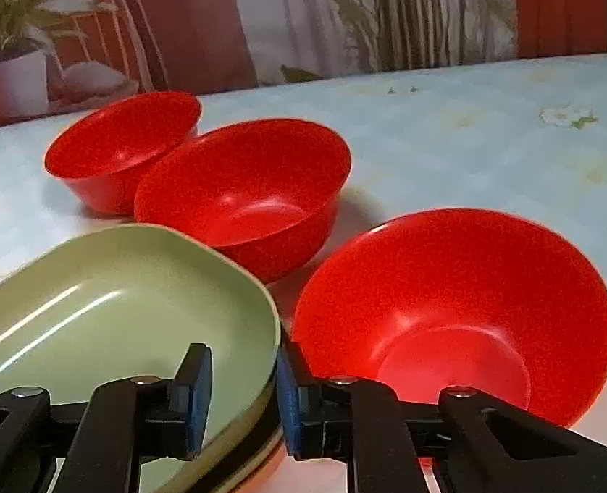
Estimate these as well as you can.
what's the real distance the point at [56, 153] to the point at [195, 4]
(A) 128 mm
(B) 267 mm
B
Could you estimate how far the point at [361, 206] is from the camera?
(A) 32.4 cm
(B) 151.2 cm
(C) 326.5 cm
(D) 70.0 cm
A
